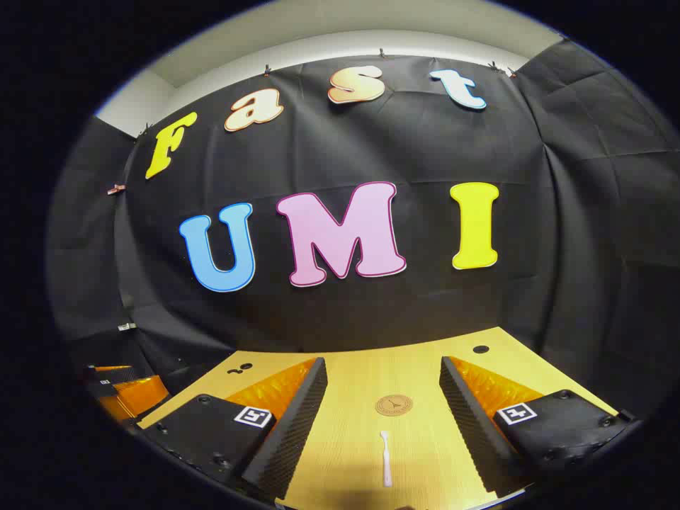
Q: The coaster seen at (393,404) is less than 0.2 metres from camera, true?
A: No.
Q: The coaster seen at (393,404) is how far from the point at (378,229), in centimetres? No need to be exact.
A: Approximately 54 centimetres.
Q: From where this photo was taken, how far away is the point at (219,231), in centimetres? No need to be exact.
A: Approximately 67 centimetres.
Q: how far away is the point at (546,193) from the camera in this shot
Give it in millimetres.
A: Approximately 548 millimetres.
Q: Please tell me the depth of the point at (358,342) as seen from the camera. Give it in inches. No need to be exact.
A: Approximately 29 inches.
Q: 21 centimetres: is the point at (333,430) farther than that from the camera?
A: Yes.
